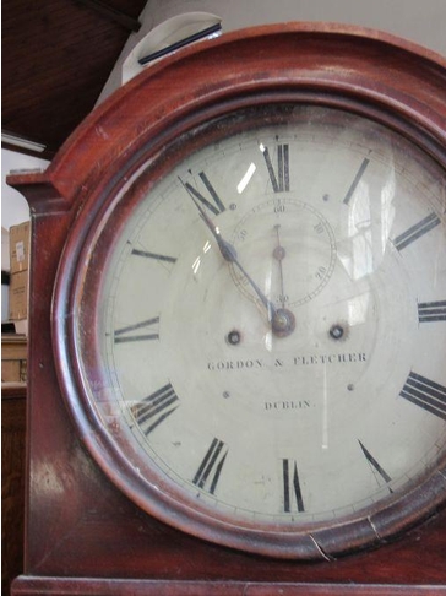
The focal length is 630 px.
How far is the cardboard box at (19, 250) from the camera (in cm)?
188.2
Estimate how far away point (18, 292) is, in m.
2.021
